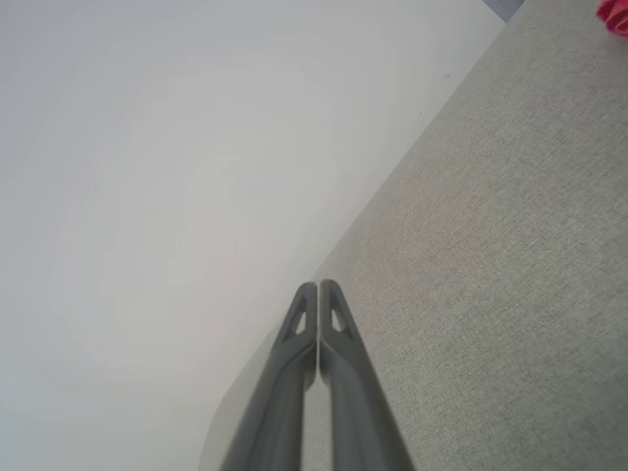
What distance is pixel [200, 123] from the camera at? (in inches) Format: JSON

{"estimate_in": 21.9}

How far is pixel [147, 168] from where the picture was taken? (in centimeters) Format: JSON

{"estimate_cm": 58.4}

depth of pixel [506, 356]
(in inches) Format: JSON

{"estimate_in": 6.9}

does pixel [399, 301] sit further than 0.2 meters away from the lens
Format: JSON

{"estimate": true}

